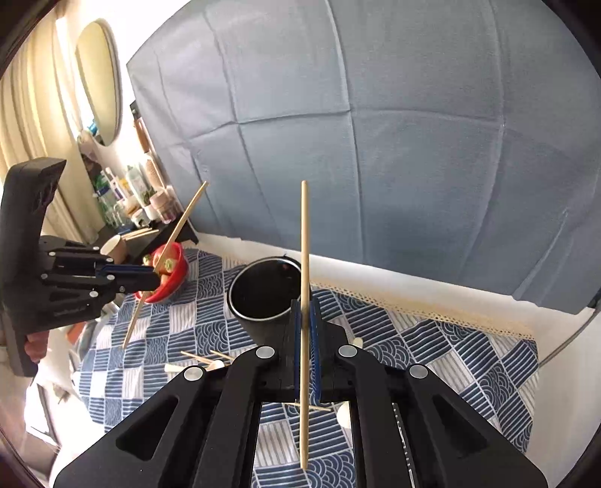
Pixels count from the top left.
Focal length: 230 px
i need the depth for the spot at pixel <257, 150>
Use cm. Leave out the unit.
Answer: 39.4
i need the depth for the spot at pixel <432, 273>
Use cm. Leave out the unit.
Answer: 39.3
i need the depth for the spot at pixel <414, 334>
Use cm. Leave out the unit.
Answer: 34.3
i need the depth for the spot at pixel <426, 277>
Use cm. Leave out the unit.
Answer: 41.0
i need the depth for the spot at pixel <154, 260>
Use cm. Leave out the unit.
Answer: 48.7
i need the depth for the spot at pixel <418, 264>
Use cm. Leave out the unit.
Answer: 39.6
